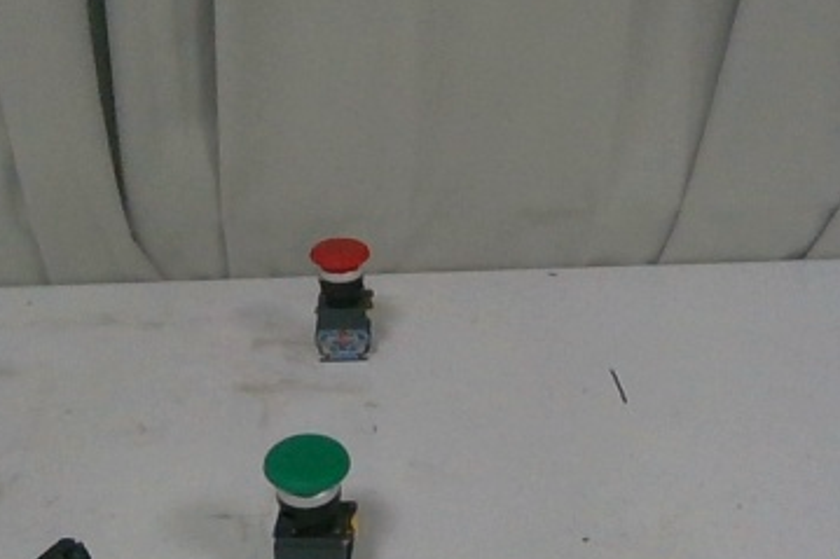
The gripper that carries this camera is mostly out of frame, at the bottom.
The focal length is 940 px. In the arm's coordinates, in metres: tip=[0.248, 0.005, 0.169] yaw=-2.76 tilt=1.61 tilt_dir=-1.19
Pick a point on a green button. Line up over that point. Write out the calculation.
Green button: pixel (307, 464)
Where the gripper would land: below the picture
Error right in the picture ≈ -0.037 m
Error up in the picture ≈ 0.265 m
Picture right, in the arm's axes = (cos(yaw), sin(yaw)) = (cos(-2.76), sin(-2.76)) = (-0.928, -0.372)
Picture up, in the arm's axes = (-sin(yaw), cos(yaw)) = (0.372, -0.928)
Move = error right × picture right + error up × picture up = -0.037 × (-0.928, -0.372) + 0.265 × (0.372, -0.928) = (0.133, -0.232) m
Goal = tip + move = (0.248, 0.005) + (0.133, -0.232) = (0.381, -0.227) m
Length of the move = √(0.133² + (-0.232)²) = 0.267 m
Lined up already (within 0.02 m)? 0.267 ≥ 0.02, so no
